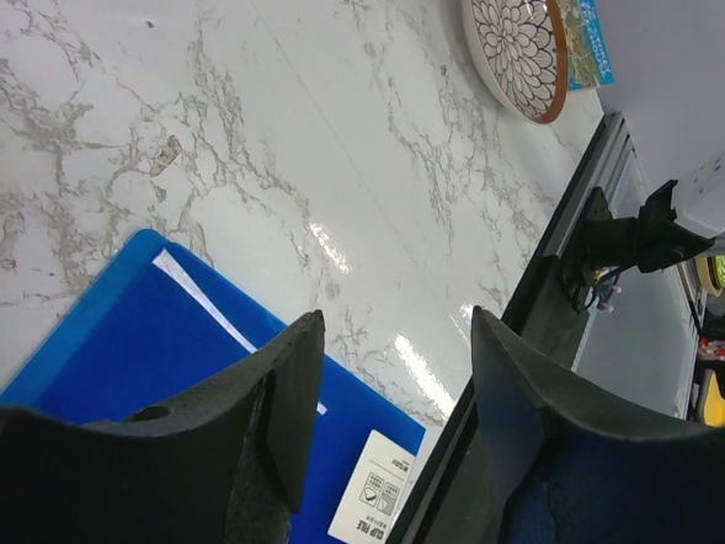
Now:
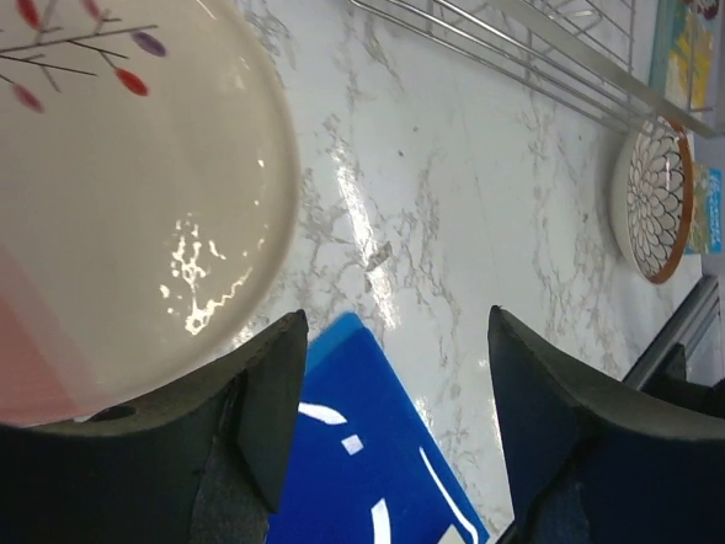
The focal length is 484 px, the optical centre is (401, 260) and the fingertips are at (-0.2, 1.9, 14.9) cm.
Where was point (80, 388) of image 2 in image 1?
out of view
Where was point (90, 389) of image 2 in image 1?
out of view
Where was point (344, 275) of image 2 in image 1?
[116, 186]
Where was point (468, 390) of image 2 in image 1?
[350, 285]
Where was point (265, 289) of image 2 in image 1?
out of view
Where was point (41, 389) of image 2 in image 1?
out of view
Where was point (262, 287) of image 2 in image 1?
out of view
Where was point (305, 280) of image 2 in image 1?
[56, 202]
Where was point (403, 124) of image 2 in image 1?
out of view
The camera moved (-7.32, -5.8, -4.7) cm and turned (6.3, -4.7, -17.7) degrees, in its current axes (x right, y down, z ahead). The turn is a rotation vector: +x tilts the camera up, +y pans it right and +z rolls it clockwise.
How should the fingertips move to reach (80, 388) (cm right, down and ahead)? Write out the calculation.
In image 1: out of view, so can't triangulate
Depth by eye ≈ 20.3 cm
Right of the camera = (x − centre x) × depth ÷ focal length = (80 − 401) × 20.3 ÷ 484 = -13.5 cm
Down from the camera = (y − centre y) × depth ÷ focal length = (388 − 260) × 20.3 ÷ 484 = 5.4 cm
From the fingertips = (right, down, depth) − fingertips = (-13.5, 5.4, 20.3) − (-0.2, 1.9, 14.9) = (-13.3, 3.5, 5.4) cm
Between the fingers? no
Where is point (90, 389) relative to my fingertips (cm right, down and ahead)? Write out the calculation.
In image 1: out of view, so can't triangulate
Depth by eye ≈ 20.6 cm
Right of the camera ≈ -13.4 cm
Down from the camera ≈ 5.6 cm
From the fingertips = (right, down, depth) − fingertips = (-13.4, 5.6, 20.6) − (-0.2, 1.9, 14.9) = (-13.2, 3.7, 5.7) cm
Between the fingers? no
